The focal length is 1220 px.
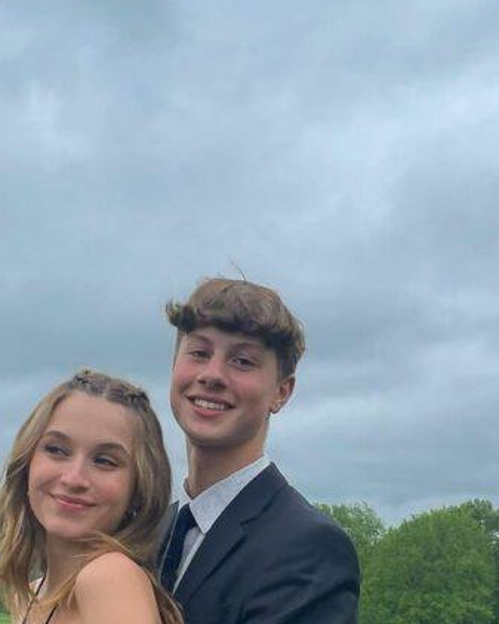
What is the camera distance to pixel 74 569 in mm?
2720

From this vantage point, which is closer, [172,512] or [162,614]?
[162,614]

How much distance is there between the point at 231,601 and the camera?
8.90 ft

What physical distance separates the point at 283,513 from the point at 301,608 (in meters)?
0.27

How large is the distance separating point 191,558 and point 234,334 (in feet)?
1.82

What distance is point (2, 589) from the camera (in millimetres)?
2971

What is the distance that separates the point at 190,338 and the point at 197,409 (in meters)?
0.19

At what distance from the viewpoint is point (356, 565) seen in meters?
2.77

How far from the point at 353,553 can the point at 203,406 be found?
20.4 inches

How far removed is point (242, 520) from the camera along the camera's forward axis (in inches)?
112

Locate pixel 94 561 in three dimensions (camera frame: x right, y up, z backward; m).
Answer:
(-0.33, -0.53, -2.53)

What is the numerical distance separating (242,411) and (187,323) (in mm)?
270

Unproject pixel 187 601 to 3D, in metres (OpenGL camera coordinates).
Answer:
(-0.14, -0.67, -2.77)

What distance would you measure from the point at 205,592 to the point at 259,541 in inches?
6.7

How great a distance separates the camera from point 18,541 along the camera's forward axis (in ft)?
9.51

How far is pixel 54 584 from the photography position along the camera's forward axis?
282 centimetres

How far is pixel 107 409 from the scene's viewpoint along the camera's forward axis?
282 centimetres

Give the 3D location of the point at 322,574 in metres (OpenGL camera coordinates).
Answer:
(0.16, -0.59, -2.70)

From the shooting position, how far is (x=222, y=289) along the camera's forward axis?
3.05 metres
